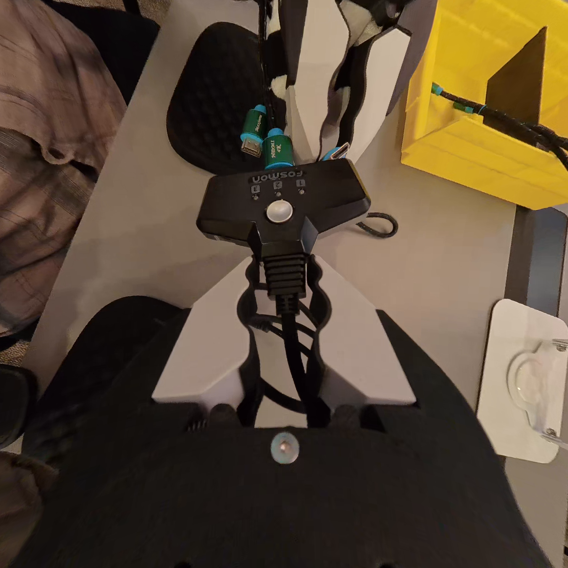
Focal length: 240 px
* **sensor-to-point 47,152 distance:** 23 centimeters
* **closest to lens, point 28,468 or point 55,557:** point 55,557
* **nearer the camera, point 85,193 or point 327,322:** point 327,322
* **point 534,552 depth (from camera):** 4 centimeters
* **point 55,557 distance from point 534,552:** 8 centimeters
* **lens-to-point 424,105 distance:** 30 centimeters
